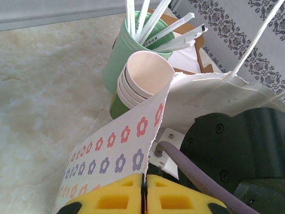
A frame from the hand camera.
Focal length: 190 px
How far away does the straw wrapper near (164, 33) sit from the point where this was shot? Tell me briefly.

The straw wrapper near (164, 33) sits about 36.9 cm away.

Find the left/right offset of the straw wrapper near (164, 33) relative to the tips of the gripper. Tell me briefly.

Roughly 3.8 cm to the right for the straw wrapper near (164, 33).

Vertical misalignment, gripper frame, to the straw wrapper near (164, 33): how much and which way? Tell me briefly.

It's 5.6 cm up.

